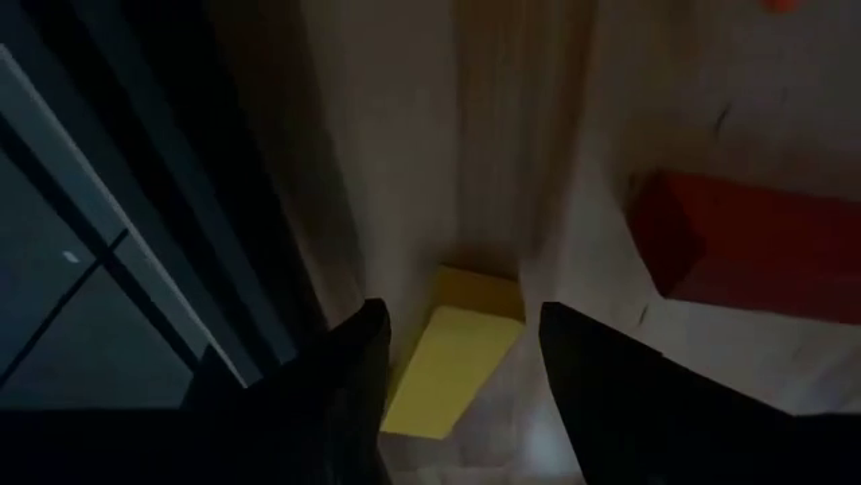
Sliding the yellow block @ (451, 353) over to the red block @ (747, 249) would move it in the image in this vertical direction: up.
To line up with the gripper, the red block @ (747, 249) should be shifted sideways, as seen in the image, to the left.
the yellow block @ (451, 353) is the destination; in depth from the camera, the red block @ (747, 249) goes farther
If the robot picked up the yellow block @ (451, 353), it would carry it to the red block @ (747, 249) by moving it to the right in the frame.
